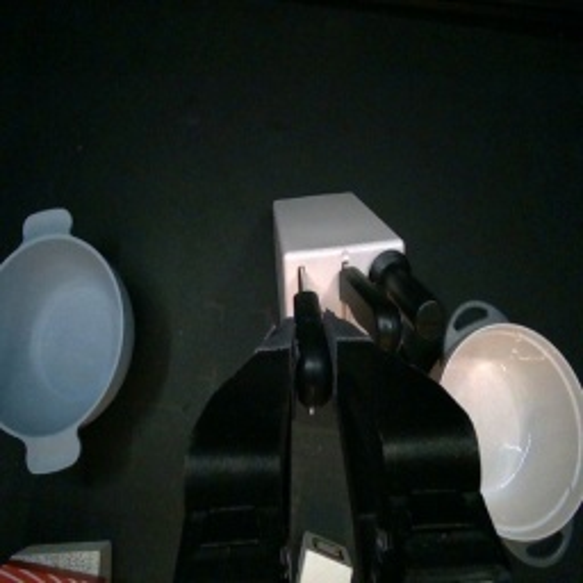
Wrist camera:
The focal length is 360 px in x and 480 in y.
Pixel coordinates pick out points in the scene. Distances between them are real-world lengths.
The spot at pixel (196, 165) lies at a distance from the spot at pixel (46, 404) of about 20.8 cm.
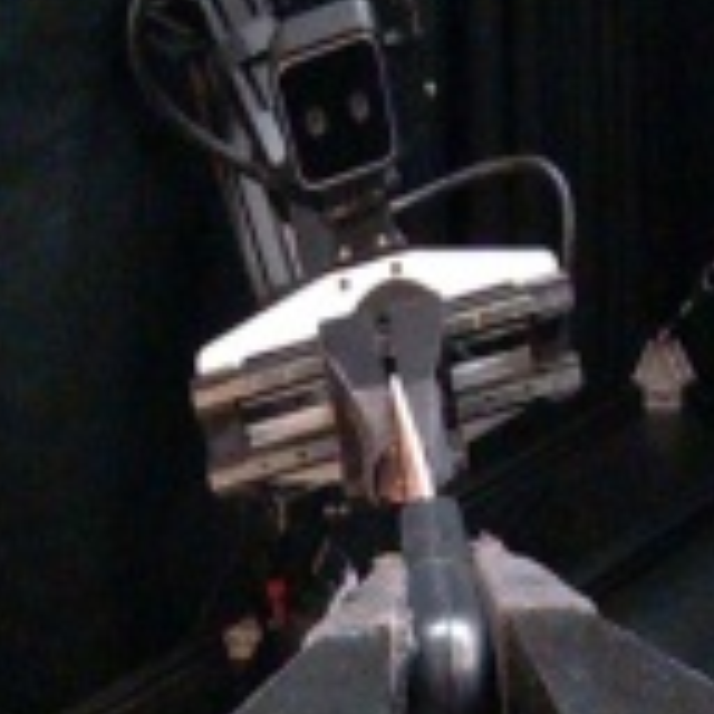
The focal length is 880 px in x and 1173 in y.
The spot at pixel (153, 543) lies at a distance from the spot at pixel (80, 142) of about 28.9 cm.
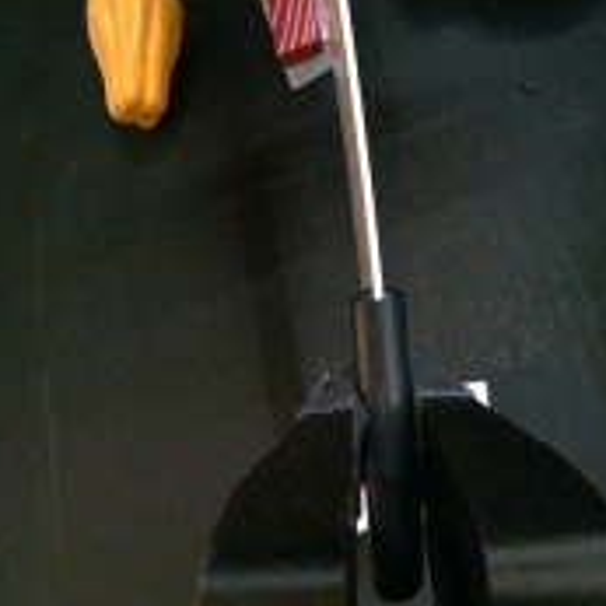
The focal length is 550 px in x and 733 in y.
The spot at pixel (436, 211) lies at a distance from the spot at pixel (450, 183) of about 1.5 cm.
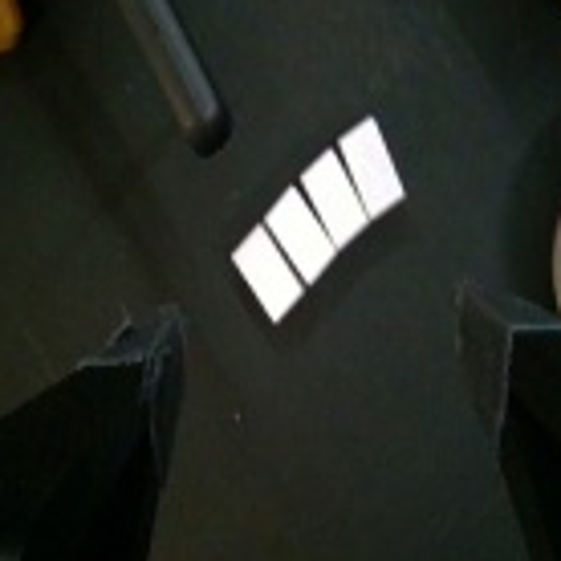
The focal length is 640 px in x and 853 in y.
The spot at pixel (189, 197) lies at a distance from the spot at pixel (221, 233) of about 2.7 cm.
